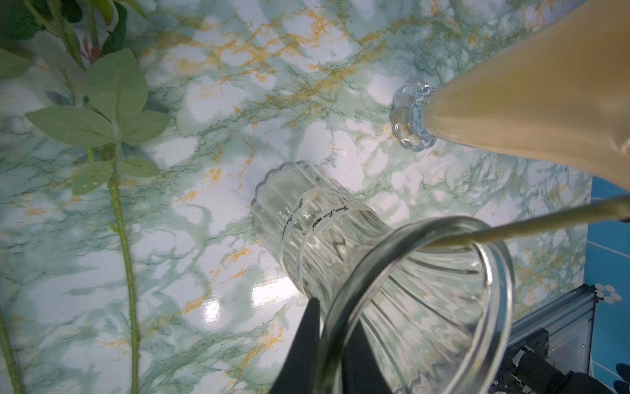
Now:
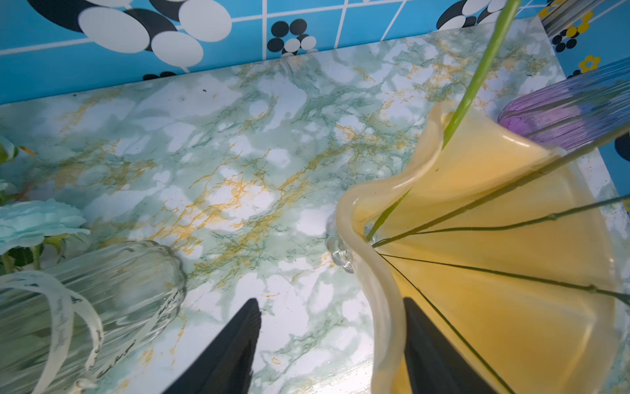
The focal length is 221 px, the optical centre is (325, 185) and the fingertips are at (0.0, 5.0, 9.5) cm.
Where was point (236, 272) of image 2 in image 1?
[307, 116]
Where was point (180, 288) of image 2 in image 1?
[251, 116]
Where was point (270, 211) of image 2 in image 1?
[346, 64]
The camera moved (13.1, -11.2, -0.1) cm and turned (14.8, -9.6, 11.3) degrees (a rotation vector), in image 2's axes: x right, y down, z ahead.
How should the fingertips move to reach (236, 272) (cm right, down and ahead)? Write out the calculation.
Same point in image 1: (307, 116)
Lens distortion: small
Without the rotation = (307, 116) rotated by (-14.8, 9.6, -11.3) degrees = (337, 176)
Shift in x = 337 - 236 = 101 px
Pixels from centre = 337 - 325 = 12 px
Depth = (focal length * move right - pixels from centre * move ahead) / shift = (221 * 13.1 - 12 * (-0.1)) / 101 = (2895.1 - (-1.2)) / 101 = 2896.3 / 101 = 28.7 cm
Right of the camera ≈ -11.6 cm
Down from the camera ≈ 10.6 cm
From the fingertips = (right, down, depth) - fingertips = (-11.6, 10.6, 28.7) - (0.0, 5.0, 9.5) = (-11.6, 5.6, 19.2) cm
Would the fingertips close on that exact spot? no
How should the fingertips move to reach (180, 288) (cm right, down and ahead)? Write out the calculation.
Same point in image 1: (251, 116)
Lens distortion: small
Without the rotation = (251, 116) rotated by (-14.8, 9.6, -11.3) degrees = (287, 187)
Shift in x = 287 - 180 = 107 px
Pixels from centre = 287 - 325 = -38 px
Depth = (focal length * move right - pixels from centre * move ahead) / shift = (221 * 13.1 - (-38) * (-0.1)) / 107 = (2895.1 - 3.8) / 107 = 2891.3 / 107 = 27.0 cm
Right of the camera ≈ -17.7 cm
Down from the camera ≈ 12.0 cm
From the fingertips = (right, down, depth) - fingertips = (-17.7, 12.0, 27.0) - (0.0, 5.0, 9.5) = (-17.7, 7.0, 17.5) cm
Would the fingertips close on that exact spot? no
